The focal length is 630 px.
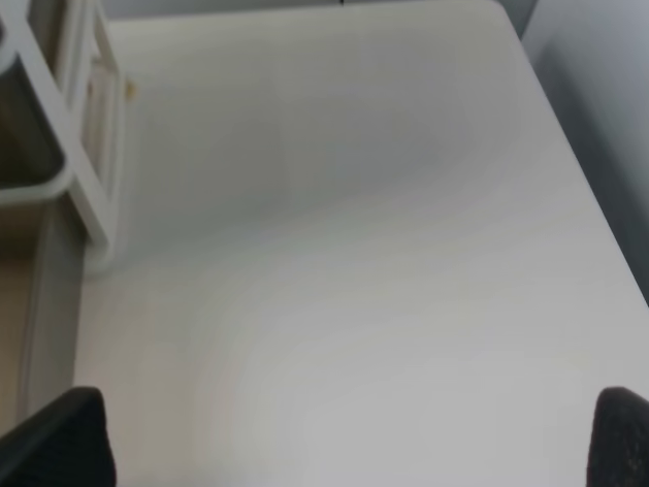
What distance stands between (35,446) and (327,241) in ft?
1.29

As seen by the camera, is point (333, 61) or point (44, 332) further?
point (333, 61)

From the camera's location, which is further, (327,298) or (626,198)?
(626,198)

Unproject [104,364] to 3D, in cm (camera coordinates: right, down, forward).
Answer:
(-14.7, 8.1, 42.5)

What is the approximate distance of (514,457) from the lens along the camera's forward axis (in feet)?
1.31

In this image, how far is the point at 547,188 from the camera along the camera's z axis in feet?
1.70

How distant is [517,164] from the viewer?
1.746 ft

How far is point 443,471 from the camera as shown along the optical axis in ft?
1.29

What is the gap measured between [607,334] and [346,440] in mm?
201

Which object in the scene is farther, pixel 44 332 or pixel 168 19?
pixel 168 19

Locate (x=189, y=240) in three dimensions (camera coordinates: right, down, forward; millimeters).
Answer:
(-103, -2, 480)

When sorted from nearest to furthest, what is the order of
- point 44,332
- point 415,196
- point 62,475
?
1. point 62,475
2. point 44,332
3. point 415,196

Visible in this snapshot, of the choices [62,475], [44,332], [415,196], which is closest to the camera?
[62,475]

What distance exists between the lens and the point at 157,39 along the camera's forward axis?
1.959 feet

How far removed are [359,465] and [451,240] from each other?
0.19 meters

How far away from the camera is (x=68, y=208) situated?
0.43 meters

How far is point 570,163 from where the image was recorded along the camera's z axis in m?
0.54

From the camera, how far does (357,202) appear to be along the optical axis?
50.5cm

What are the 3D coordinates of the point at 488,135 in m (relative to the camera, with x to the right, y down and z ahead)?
(0.143, -0.094, 0.549)

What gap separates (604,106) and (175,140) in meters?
0.43

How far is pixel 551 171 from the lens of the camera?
1.736 ft

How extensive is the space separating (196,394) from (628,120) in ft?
1.59

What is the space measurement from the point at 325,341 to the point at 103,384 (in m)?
0.15
